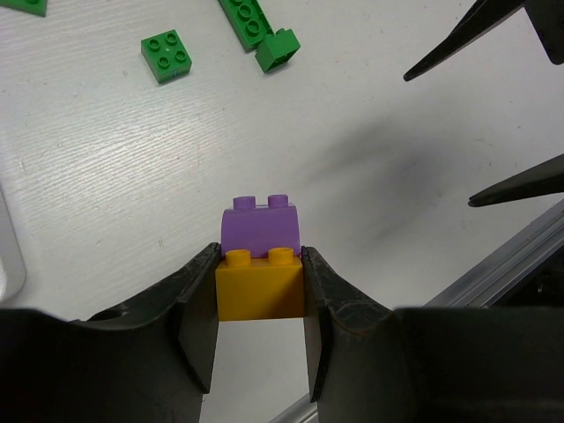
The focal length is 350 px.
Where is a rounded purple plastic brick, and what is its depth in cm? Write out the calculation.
Position in the image: (261, 225)
Opposite edges: (221, 226), (298, 226)
Span in pixels = 298 - 221 = 77 px
Real span ~ 3.1 cm
Distance = focal length * real span / span in pixels = 350 * 3.1 / 77 = 14.1 cm
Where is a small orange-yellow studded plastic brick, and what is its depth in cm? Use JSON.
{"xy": [260, 286], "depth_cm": 12.3}
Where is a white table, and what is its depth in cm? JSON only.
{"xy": [132, 176], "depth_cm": 29.9}
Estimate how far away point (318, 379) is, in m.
0.09
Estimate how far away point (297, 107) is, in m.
0.36
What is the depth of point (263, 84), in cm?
34.6
